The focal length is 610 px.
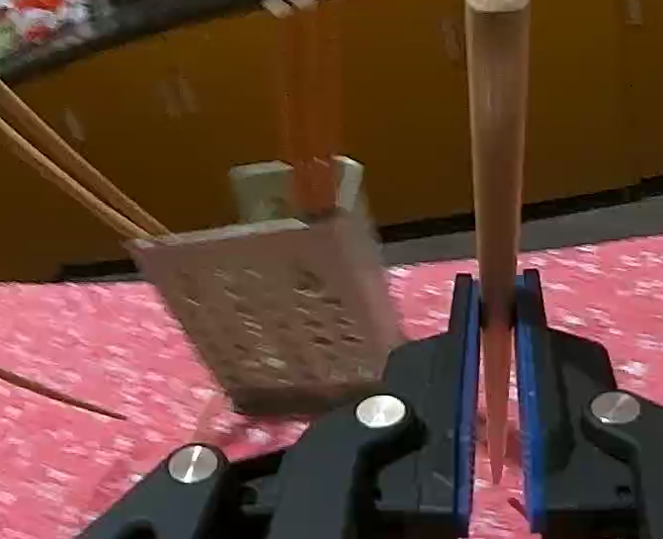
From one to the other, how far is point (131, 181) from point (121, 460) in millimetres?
1519

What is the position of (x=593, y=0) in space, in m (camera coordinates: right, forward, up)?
(0.581, 1.192, 0.606)

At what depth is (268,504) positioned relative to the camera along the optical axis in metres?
0.079

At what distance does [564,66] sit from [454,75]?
0.885ft

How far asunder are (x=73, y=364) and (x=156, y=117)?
49.53 inches

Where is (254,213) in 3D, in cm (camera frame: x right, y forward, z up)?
(-4.8, 37.9, 3.3)

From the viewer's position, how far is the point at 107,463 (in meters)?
0.408

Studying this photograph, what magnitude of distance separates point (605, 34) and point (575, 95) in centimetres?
17.2

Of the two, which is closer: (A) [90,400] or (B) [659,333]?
(B) [659,333]

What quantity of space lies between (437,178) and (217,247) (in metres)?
1.323

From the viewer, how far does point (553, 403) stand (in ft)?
0.277

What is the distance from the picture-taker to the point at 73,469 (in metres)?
0.411

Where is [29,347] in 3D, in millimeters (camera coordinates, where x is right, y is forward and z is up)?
(-307, 559, -91)

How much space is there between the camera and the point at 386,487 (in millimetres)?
77

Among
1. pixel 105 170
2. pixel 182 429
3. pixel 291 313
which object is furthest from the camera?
pixel 105 170

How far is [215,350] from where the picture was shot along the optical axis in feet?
1.255

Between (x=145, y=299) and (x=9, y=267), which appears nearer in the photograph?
(x=145, y=299)

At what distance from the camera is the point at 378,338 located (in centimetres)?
34.7

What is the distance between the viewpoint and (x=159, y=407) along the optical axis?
0.443 m

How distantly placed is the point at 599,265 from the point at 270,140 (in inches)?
50.66

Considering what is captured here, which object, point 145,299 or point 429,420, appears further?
point 145,299

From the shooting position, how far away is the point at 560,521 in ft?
0.230

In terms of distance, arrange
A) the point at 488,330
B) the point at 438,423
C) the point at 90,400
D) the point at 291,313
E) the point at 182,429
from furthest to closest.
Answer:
the point at 90,400
the point at 182,429
the point at 291,313
the point at 488,330
the point at 438,423
